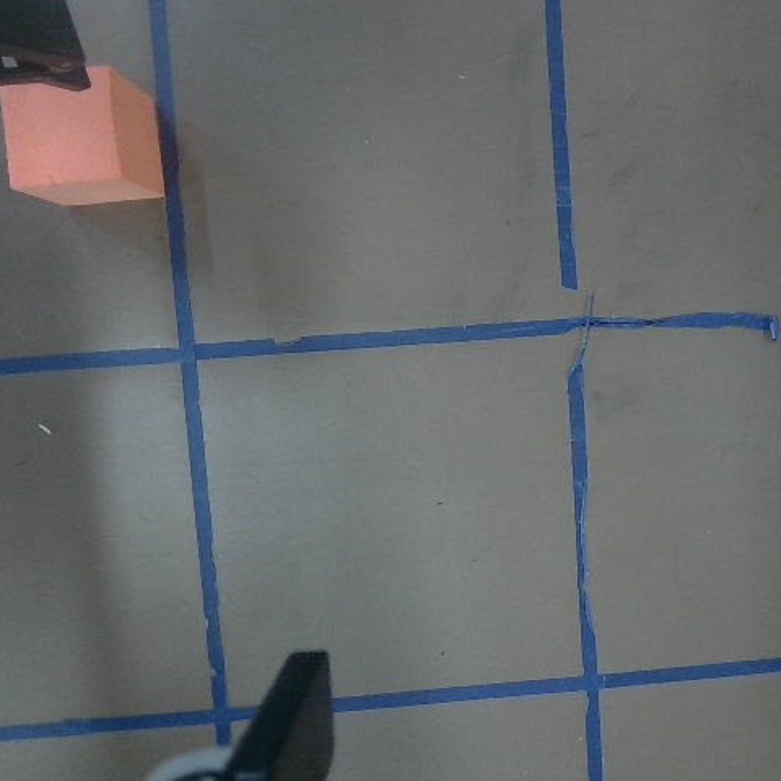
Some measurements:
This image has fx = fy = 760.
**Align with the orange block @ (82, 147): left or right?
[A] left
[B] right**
A

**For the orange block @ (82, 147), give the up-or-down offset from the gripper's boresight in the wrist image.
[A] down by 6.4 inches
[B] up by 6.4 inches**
B

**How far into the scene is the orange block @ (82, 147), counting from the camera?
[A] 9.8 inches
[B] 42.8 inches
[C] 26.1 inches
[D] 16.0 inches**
D

